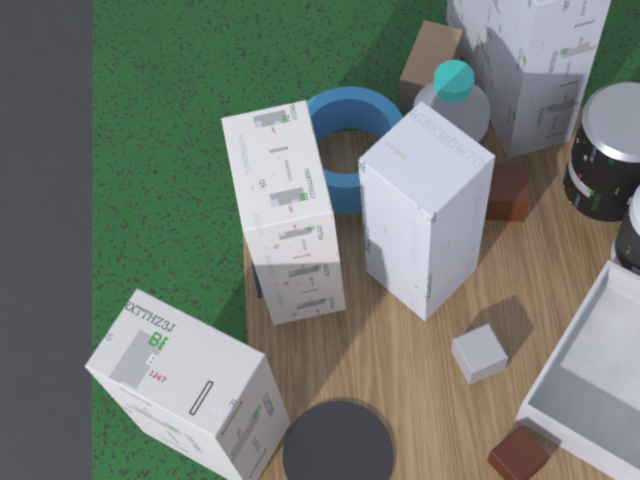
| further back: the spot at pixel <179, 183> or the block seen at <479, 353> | The spot at pixel <179, 183>. |
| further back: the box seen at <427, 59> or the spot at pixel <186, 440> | The box seen at <427, 59>. |
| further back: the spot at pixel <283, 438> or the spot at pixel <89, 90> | The spot at pixel <89, 90>. |
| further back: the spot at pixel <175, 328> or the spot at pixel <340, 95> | The spot at pixel <340, 95>. |
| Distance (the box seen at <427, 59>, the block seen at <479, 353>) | 27 cm. |
